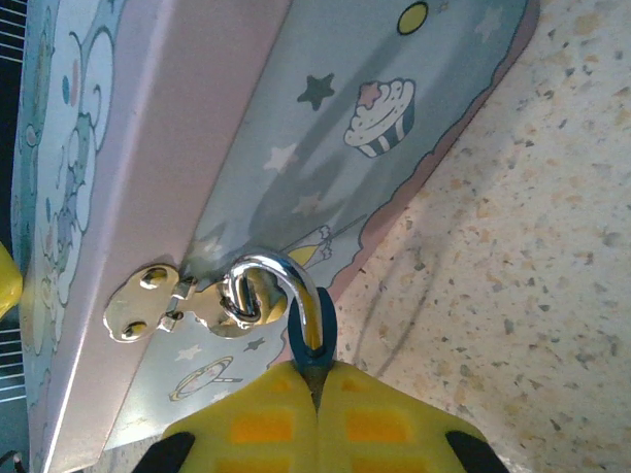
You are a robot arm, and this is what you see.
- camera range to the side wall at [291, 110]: 6.9 cm
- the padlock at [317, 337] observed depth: 8.6 cm
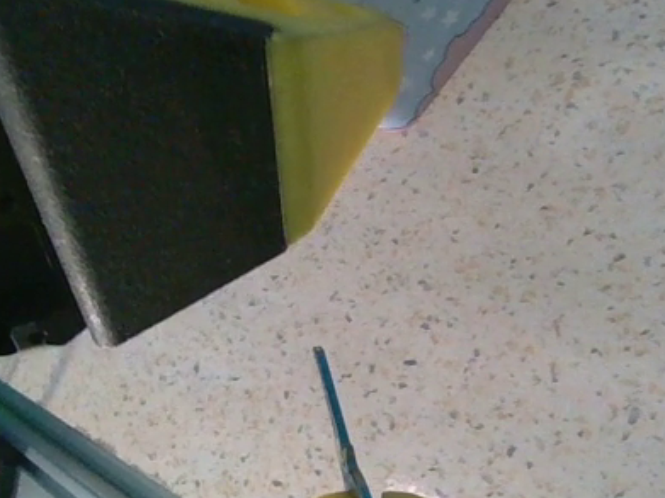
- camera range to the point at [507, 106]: 22.6 cm
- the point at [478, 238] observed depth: 22.8 cm
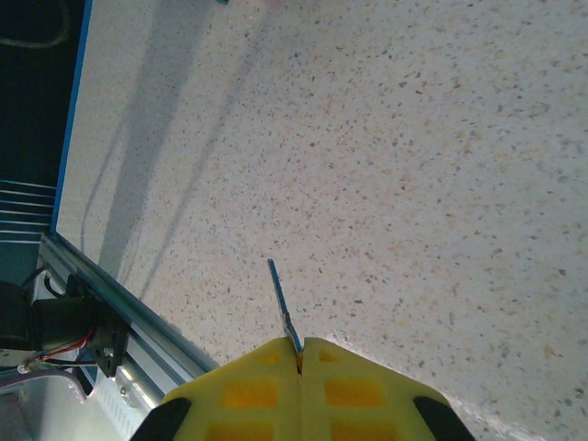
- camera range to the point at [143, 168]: 42.4 cm
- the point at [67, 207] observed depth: 60.9 cm
